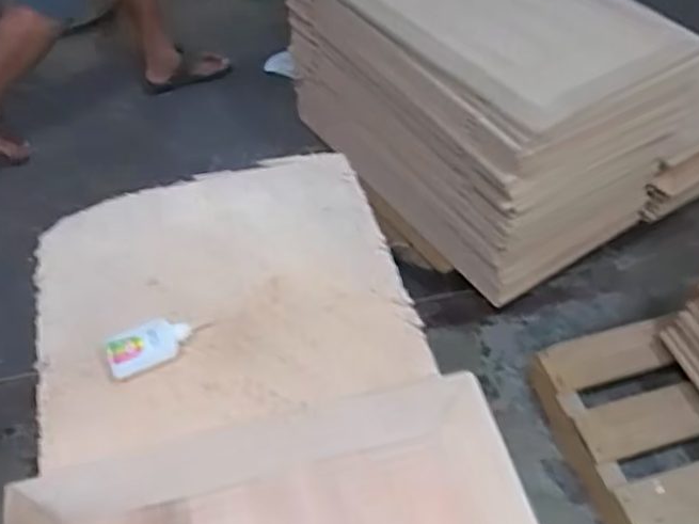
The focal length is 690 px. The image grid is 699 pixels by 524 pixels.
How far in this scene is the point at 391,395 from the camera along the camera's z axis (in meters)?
0.609

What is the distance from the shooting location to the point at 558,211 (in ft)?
4.238

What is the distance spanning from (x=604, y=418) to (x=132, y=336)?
0.975 meters

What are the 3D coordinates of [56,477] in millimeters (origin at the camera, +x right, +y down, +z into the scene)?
(-243, 179, 569)

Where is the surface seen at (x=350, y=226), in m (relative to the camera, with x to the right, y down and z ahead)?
(0.001, -0.037, 0.736)

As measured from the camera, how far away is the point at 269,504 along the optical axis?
551 mm

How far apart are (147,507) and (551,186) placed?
0.864 metres

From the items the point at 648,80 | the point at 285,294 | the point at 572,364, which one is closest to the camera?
the point at 285,294

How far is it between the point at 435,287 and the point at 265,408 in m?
1.050

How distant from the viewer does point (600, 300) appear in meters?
1.631

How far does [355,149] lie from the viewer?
1.676 meters

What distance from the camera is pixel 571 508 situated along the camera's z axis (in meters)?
1.305

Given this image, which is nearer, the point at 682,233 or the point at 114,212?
the point at 114,212

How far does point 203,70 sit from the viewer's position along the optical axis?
2170 mm

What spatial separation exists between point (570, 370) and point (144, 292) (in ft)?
3.165

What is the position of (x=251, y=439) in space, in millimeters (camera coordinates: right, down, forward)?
(-84, 151, 591)

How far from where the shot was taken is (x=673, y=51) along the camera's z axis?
1127 millimetres

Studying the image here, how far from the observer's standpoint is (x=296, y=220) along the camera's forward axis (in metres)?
0.739

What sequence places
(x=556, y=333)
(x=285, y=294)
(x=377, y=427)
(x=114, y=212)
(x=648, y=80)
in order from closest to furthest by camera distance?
(x=377, y=427) < (x=285, y=294) < (x=114, y=212) < (x=648, y=80) < (x=556, y=333)

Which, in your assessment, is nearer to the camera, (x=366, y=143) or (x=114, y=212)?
(x=114, y=212)

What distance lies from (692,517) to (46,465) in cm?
107.0

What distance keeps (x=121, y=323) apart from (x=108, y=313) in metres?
0.020

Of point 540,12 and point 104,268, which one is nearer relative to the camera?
point 104,268
